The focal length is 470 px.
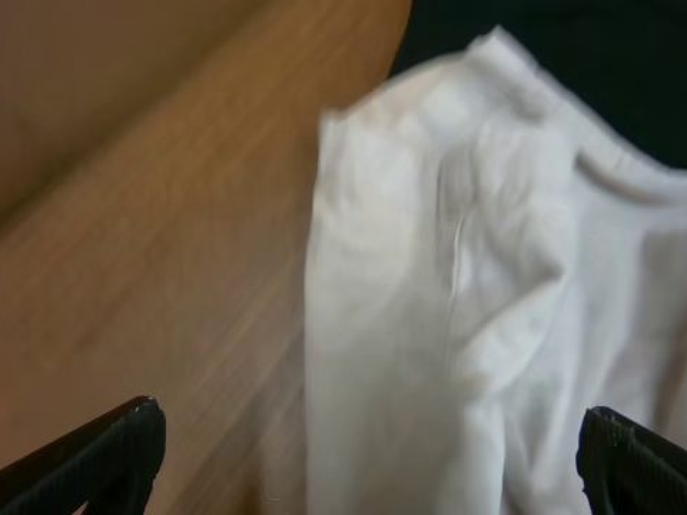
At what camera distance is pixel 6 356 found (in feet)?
0.724

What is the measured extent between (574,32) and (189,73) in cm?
22.8

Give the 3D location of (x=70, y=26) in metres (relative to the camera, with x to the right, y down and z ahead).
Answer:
(-0.123, -0.105, 0.218)

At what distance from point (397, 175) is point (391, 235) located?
1.20 inches

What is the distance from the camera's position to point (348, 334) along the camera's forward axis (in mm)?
206

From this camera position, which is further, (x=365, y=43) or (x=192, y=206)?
(x=365, y=43)

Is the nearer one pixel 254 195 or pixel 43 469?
pixel 43 469

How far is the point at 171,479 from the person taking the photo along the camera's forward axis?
191mm

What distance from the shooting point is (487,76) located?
245 mm

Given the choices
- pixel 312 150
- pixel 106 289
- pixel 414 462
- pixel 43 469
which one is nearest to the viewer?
pixel 43 469

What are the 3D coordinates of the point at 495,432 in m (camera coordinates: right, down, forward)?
(0.058, 0.067, 0.174)

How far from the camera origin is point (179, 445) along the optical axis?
0.196m

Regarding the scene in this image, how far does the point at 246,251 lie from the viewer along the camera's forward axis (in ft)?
0.754

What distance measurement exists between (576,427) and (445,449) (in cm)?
5.4

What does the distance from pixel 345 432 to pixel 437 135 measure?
0.492 ft

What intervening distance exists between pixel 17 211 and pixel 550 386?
0.273 meters

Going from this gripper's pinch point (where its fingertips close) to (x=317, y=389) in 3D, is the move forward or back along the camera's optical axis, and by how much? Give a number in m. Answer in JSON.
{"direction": "forward", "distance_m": 0.104}

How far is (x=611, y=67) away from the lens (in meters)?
0.248

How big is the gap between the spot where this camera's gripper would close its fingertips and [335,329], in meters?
0.113

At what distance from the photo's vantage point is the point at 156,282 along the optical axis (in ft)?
0.748

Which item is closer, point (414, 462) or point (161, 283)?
point (414, 462)

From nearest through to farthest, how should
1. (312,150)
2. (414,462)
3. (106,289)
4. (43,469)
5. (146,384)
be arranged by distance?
1. (43,469)
2. (414,462)
3. (146,384)
4. (106,289)
5. (312,150)

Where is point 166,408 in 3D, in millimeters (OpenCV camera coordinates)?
(-75, 65, 203)

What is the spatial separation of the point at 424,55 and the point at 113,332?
21.8 cm

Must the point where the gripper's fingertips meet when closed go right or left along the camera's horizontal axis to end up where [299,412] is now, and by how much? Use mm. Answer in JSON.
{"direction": "left", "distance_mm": 24}

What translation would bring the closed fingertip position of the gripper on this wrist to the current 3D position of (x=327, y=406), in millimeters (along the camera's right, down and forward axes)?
(-12, 29, 100)

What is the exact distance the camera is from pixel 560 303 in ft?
0.657
